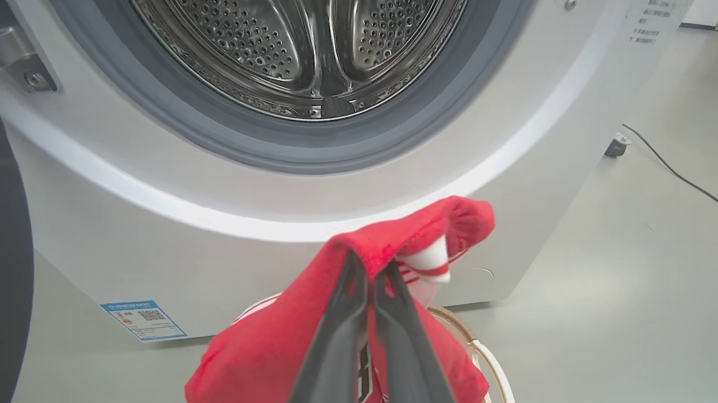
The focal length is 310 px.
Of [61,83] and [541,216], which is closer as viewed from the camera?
[61,83]

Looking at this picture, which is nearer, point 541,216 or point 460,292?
point 541,216

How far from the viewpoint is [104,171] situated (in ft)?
0.79

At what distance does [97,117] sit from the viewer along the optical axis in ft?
0.72

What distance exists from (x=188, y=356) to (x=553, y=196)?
48.6 cm

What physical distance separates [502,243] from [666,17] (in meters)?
0.25

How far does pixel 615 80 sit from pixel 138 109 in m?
0.34

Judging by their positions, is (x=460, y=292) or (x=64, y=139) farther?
(x=460, y=292)

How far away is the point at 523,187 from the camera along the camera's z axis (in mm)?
283

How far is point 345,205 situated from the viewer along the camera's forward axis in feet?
0.98

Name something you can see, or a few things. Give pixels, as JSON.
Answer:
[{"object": "clothes", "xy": [259, 359]}]

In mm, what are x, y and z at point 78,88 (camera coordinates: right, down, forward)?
(-185, -75, 205)

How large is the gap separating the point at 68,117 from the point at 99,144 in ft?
0.08

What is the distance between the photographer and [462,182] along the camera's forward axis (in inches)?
11.09

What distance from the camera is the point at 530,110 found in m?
0.24

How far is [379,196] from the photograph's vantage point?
0.29 meters

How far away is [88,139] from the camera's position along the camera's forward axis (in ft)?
0.74

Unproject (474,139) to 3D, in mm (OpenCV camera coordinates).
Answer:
(95, -51, 256)
